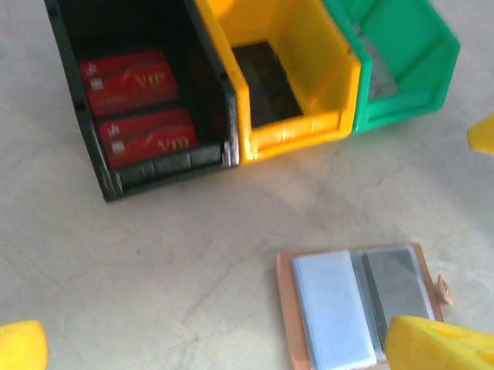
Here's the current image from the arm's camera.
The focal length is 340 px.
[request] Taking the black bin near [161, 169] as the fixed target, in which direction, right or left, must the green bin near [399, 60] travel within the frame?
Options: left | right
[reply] left
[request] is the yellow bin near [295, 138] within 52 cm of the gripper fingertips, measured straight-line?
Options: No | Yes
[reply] Yes
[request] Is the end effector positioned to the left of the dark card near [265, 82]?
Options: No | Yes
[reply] Yes
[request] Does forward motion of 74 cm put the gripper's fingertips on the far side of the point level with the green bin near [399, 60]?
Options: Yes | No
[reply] Yes
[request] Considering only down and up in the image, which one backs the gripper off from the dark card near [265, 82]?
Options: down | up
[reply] down
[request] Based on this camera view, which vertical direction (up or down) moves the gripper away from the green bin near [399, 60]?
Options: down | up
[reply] down
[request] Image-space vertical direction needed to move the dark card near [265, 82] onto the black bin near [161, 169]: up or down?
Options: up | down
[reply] down
